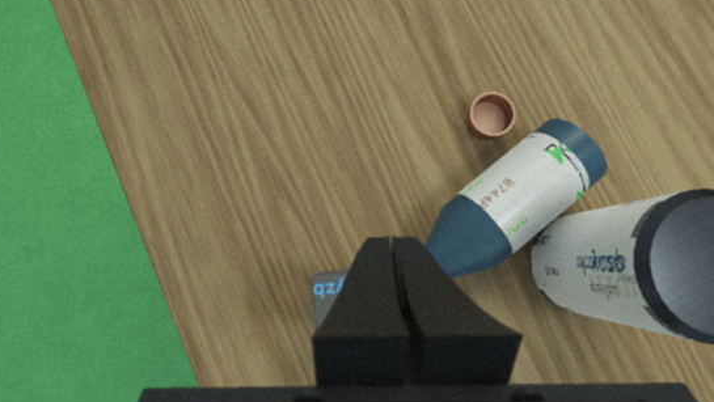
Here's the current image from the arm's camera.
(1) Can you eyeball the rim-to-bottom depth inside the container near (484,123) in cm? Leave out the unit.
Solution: 1.4
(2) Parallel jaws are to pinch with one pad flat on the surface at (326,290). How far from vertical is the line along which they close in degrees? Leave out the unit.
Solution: 0
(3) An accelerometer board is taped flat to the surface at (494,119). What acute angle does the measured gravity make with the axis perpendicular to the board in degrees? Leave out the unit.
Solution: 0
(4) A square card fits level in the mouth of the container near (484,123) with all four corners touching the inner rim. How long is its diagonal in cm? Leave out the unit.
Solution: 2.8
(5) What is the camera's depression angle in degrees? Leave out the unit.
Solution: 83
